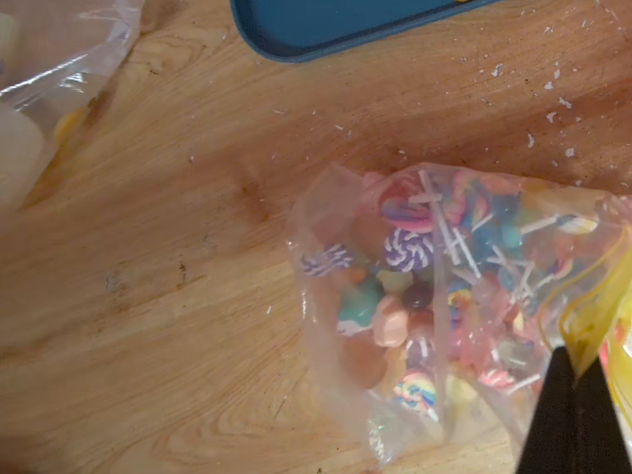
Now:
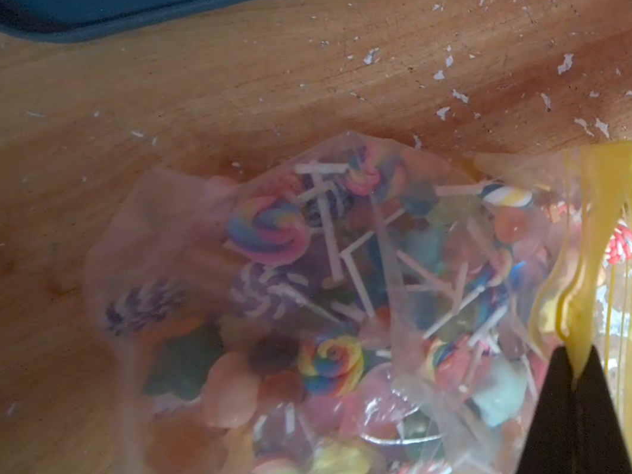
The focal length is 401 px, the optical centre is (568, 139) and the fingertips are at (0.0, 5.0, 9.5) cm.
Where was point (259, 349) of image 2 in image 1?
[407, 293]
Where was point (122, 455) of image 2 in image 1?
[322, 357]
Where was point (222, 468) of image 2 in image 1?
[384, 375]
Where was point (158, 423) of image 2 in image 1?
[344, 339]
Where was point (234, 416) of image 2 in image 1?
[393, 339]
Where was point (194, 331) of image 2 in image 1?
[363, 279]
